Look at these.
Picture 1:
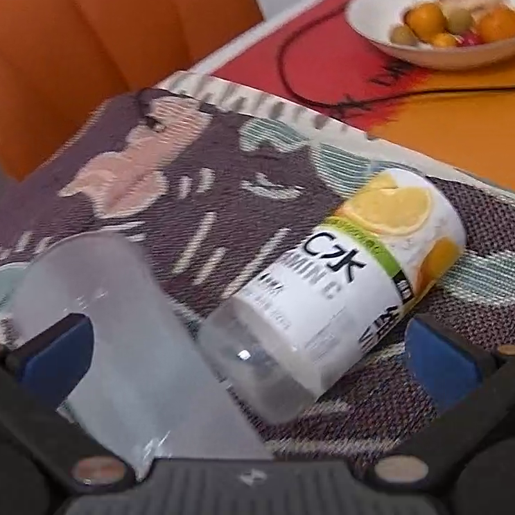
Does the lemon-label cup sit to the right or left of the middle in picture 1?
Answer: right
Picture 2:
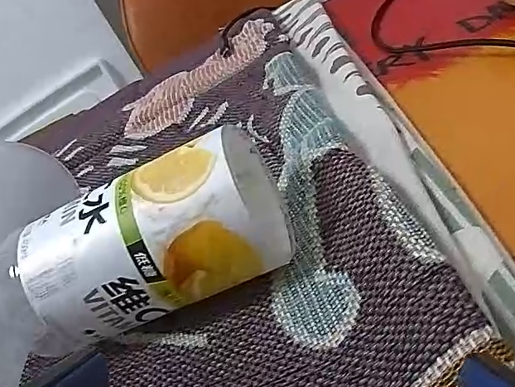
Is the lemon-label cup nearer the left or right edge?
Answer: left
